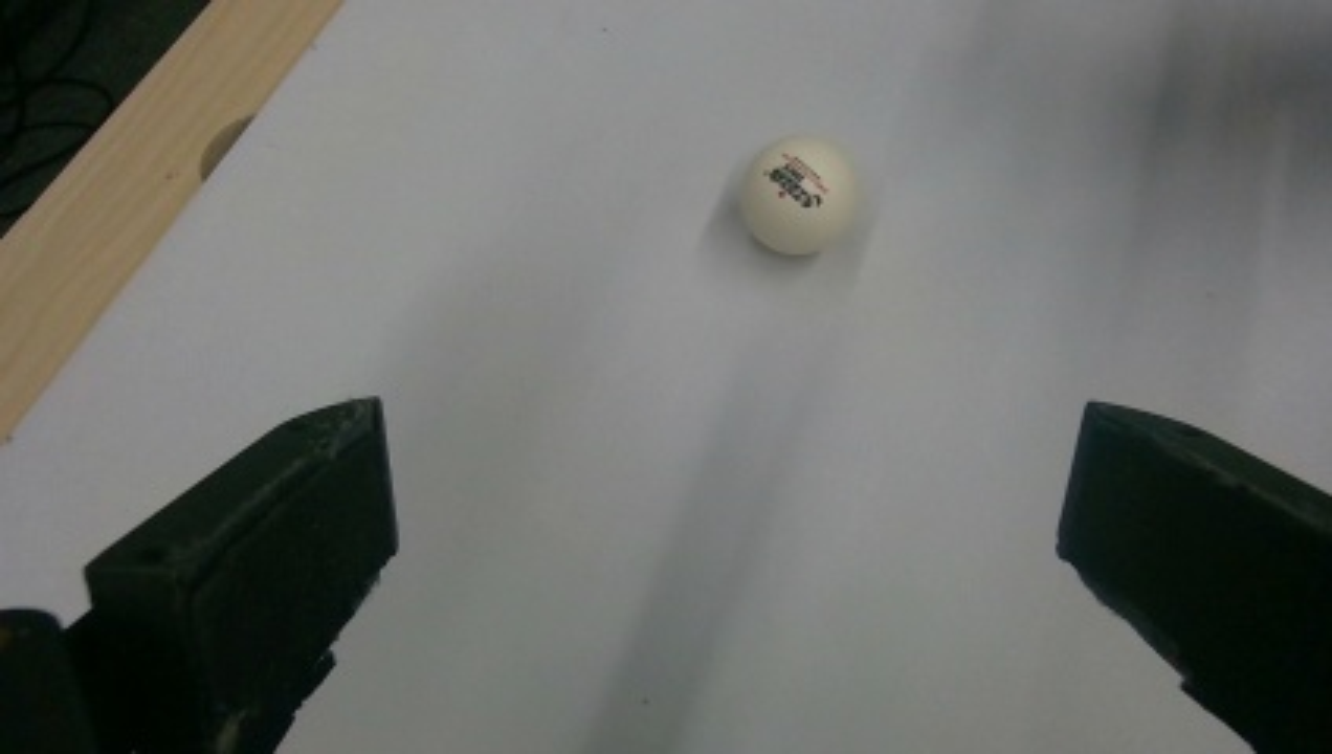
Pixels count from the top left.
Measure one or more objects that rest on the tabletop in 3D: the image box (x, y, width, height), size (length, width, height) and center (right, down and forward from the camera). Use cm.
1. white ping pong ball: [741, 135, 120, 119], [3.6, 3.4, 4.1], [4.5, -5.5, 23.6] cm

